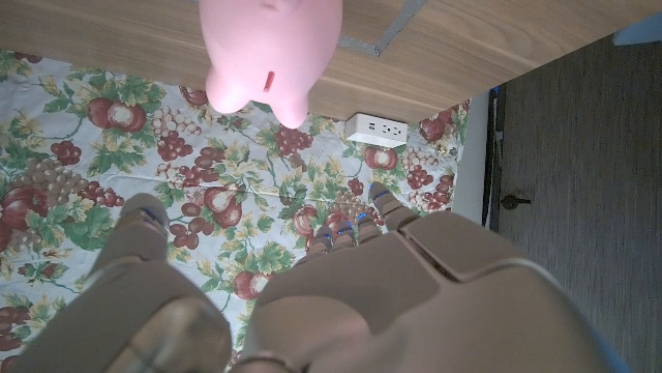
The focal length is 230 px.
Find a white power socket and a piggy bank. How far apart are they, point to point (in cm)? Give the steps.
White power socket: pixel (388, 128), depth ≈ 55.5 cm
Piggy bank: pixel (271, 47), depth ≈ 16.7 cm
Offset in the image plane ≈ 19.4 cm
Depth offset = 55.5 − 16.7 = 38.8 cm
Distance = √(offset in the image plane² + depth offset²) = √(19.4² + 38.8²) = 43.4 cm
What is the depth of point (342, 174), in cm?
59.1
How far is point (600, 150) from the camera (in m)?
1.08
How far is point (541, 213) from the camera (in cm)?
128.7
